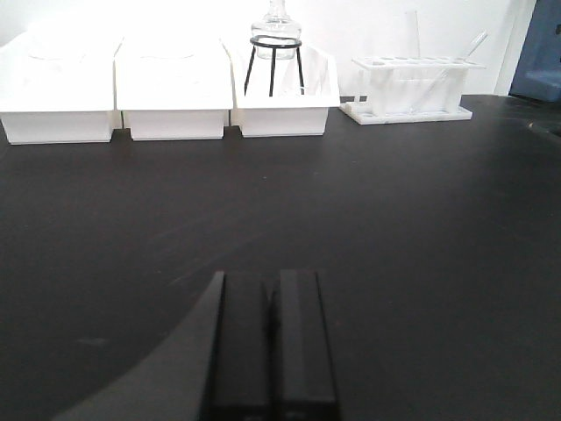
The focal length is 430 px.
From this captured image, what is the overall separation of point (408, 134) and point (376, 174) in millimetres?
175

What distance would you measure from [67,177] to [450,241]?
1.389 ft

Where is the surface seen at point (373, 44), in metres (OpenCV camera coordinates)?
(0.200, -0.285, 0.842)

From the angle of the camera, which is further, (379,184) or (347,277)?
(379,184)

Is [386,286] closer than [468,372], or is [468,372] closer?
[468,372]

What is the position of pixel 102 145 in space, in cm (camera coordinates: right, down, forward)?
(-22.8, -6.4, 59.5)

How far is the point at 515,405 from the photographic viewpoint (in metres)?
0.273

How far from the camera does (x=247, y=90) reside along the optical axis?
65.8 centimetres

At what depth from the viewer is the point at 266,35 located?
63.6 centimetres

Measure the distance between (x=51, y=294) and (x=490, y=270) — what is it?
0.370m

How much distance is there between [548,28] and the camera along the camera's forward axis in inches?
34.07

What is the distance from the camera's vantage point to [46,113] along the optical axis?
560 mm

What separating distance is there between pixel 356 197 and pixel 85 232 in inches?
11.36

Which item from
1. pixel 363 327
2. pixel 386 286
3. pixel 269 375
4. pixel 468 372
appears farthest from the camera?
pixel 386 286

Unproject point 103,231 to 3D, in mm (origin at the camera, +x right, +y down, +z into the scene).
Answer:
(-157, 37, 413)

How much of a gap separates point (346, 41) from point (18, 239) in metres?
0.656

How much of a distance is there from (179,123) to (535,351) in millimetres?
483

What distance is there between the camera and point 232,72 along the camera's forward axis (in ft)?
2.019

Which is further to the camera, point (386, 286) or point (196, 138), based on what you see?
point (196, 138)

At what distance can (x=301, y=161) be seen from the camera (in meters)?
0.582

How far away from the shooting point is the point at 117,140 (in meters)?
0.611

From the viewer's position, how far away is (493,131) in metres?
0.729

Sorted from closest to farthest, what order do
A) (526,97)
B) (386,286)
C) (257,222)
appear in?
(386,286) < (257,222) < (526,97)
